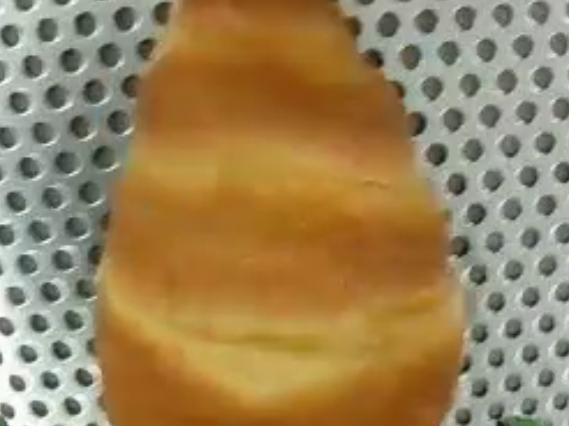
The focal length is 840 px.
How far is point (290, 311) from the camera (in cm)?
13.0
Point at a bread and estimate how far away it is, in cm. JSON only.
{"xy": [276, 318], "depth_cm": 13.0}
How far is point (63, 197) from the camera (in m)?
0.178
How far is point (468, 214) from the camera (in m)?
0.179
